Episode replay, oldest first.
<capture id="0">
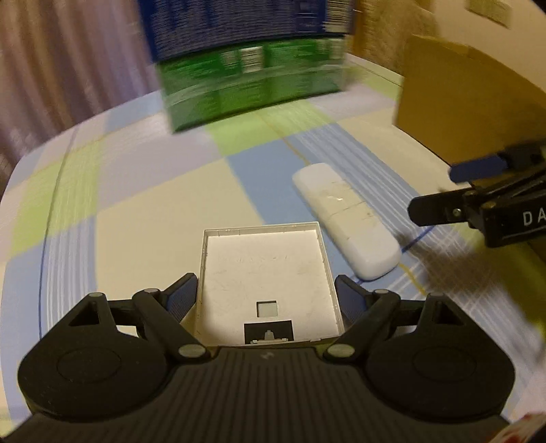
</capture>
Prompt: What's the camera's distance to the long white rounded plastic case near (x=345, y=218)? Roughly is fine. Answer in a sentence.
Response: It's roughly 7 inches from the lens.

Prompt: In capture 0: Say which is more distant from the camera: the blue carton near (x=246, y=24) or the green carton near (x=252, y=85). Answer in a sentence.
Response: The green carton is further.

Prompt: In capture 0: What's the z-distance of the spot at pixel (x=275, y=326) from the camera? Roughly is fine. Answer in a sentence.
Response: The depth is 5 inches.

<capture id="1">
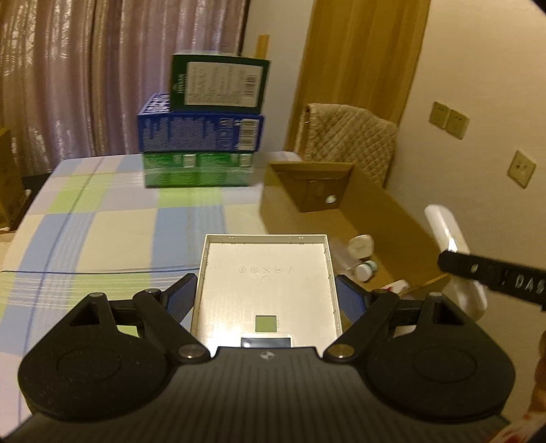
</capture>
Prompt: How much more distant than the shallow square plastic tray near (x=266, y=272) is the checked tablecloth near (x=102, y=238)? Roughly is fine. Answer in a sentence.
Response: It's 10 inches farther away.

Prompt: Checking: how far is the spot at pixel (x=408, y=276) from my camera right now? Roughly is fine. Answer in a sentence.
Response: It's roughly 16 inches from the lens.

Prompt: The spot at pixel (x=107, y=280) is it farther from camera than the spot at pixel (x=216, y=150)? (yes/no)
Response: No

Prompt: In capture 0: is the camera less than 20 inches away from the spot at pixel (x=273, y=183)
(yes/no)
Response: Yes

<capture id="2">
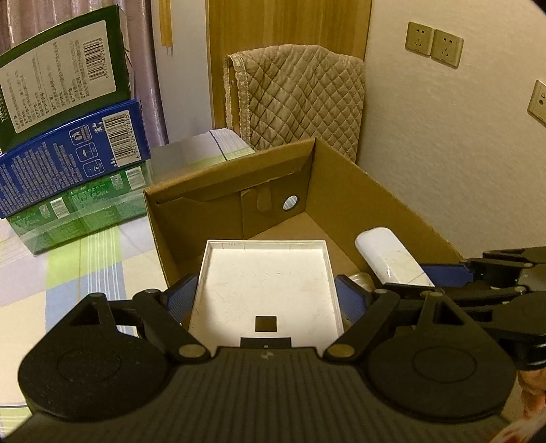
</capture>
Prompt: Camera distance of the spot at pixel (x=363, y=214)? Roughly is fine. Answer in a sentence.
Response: It's roughly 11 inches from the lens.

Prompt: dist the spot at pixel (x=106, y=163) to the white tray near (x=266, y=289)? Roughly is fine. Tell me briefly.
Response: roughly 11 inches

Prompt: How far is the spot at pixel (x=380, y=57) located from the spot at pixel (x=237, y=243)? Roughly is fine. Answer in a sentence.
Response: They're about 30 inches apart.

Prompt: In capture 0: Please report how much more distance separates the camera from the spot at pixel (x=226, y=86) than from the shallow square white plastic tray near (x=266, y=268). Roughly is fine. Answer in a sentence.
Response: I'd say 4 inches.

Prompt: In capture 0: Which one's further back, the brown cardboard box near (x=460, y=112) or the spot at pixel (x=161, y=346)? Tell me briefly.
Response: Farther: the brown cardboard box near (x=460, y=112)

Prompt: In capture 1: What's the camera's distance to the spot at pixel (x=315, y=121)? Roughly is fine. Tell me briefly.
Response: Looks like 29 inches.

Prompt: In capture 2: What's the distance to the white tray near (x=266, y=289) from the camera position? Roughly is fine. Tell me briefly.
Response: 6 inches, roughly.

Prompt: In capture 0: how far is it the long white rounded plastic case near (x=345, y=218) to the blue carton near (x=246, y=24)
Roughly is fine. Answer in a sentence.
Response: My estimate is 9 inches.

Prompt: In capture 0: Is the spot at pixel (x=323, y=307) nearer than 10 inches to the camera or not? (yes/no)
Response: Yes

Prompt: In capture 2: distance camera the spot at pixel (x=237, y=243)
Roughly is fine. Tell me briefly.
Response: Around 7 inches.

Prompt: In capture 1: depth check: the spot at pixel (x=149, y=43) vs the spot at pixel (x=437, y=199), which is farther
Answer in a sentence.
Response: The spot at pixel (x=149, y=43) sits farther back.

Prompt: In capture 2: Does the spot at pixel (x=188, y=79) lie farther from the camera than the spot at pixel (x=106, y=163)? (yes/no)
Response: Yes

